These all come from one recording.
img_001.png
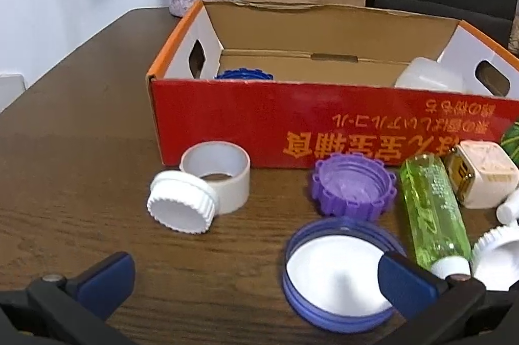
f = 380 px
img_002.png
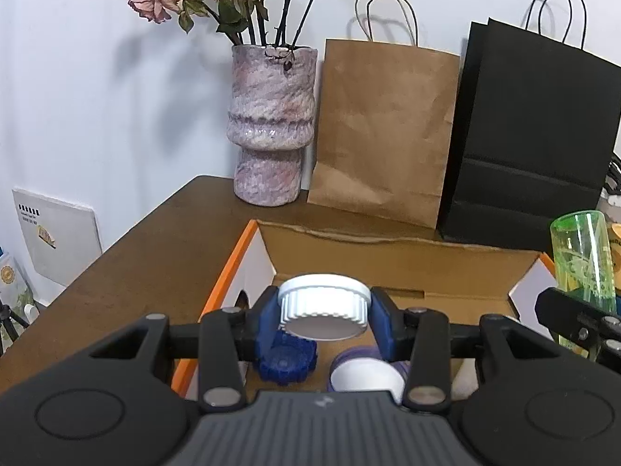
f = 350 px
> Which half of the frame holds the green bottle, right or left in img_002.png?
right
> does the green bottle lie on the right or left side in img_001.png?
right
